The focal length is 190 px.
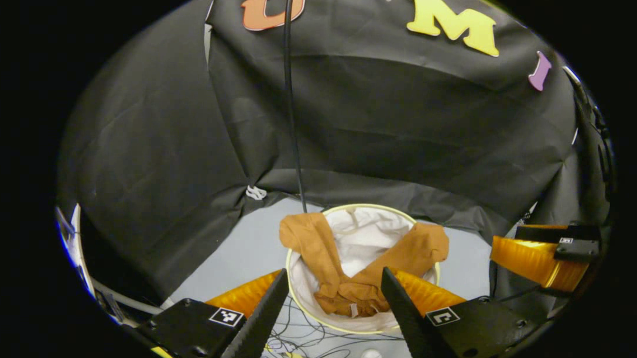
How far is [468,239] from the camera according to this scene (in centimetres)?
70.1

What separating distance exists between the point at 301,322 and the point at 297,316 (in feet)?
0.11

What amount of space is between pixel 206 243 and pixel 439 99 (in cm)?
129.4

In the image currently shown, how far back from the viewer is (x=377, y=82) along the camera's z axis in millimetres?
496

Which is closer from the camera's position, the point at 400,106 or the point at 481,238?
the point at 400,106

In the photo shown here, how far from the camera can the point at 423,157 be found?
2.107ft

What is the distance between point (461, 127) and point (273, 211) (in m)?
0.98

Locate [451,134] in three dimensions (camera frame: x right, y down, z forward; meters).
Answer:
(0.463, -0.194, 0.525)

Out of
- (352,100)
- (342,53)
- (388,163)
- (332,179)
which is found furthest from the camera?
(332,179)

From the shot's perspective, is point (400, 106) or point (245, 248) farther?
point (245, 248)

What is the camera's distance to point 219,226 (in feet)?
3.06

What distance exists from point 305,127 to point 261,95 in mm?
248

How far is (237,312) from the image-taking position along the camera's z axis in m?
0.07

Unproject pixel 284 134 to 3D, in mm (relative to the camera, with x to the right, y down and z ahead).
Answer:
(-150, -225, 796)

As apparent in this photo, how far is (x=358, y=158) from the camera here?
750 millimetres

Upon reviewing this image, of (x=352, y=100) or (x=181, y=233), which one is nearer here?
(x=352, y=100)

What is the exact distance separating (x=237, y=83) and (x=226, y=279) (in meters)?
0.98

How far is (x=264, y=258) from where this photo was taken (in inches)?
30.08

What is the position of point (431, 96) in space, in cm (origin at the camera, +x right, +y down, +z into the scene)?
(34.5, -31.0, 45.9)

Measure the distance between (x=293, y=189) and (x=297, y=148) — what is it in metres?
0.45

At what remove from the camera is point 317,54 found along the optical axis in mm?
482

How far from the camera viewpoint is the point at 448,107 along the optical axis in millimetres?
461

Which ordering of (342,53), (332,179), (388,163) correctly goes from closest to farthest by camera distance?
(342,53) < (388,163) < (332,179)
